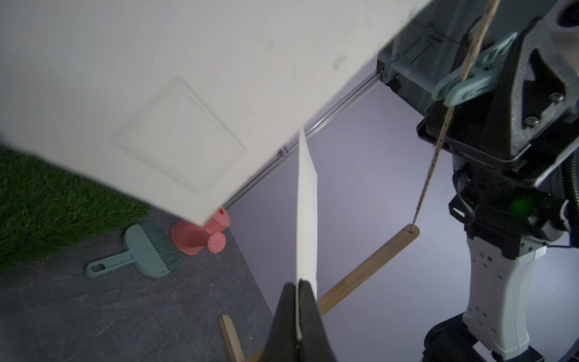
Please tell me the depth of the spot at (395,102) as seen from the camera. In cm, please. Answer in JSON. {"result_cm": 89.1}
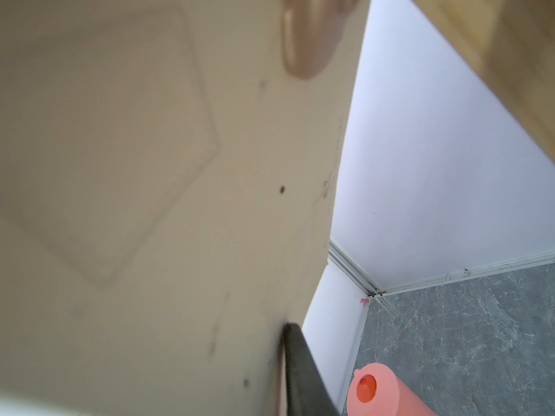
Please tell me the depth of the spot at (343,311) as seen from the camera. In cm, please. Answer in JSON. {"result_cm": 68.3}
